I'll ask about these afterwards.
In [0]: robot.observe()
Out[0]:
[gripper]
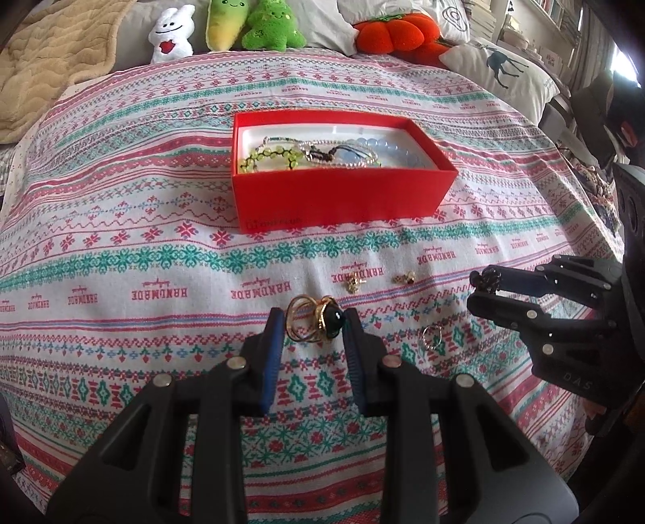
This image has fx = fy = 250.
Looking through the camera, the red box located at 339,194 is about seventeen centimetres away.
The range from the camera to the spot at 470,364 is thirteen centimetres.
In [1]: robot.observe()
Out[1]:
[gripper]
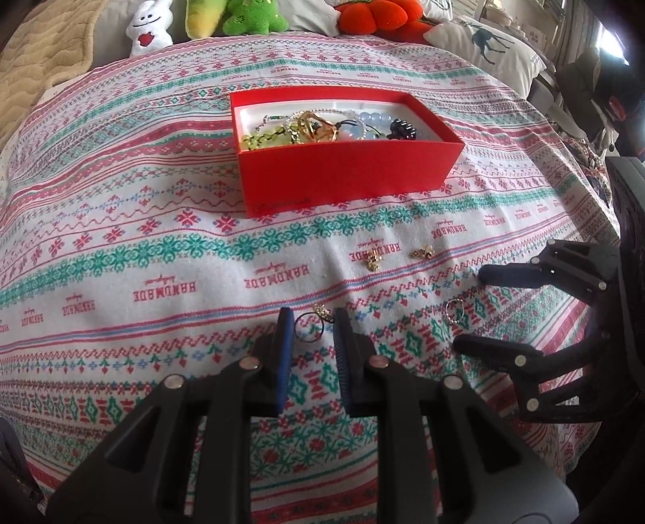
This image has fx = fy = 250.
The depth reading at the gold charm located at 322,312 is fourteen centimetres.
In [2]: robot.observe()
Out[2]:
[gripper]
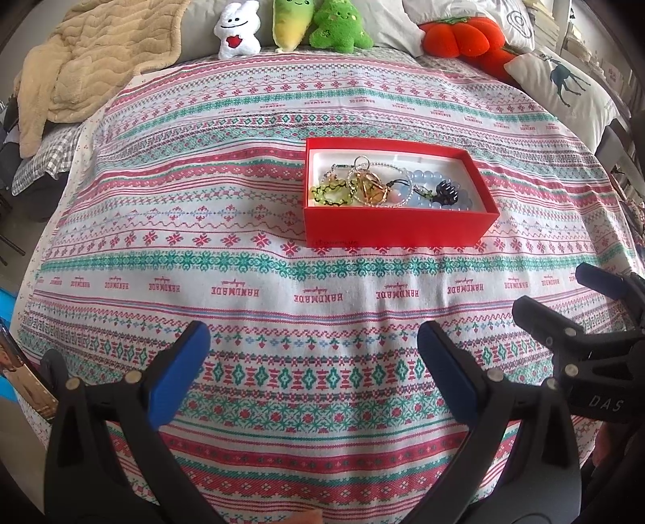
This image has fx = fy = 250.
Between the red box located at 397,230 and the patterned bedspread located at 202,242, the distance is seventeen centimetres.
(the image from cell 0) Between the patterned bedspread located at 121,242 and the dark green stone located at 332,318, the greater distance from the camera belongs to the patterned bedspread.
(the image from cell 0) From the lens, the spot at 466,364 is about thirteen centimetres away.
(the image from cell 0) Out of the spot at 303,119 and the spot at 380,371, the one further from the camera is the spot at 303,119.
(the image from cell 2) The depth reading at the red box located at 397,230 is twenty centimetres.
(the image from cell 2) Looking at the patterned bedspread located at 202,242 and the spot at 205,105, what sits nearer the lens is the patterned bedspread located at 202,242.
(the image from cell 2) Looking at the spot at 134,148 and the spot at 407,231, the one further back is the spot at 134,148.
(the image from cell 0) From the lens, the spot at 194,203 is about eighteen centimetres away.
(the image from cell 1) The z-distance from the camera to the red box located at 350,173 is sixteen centimetres.
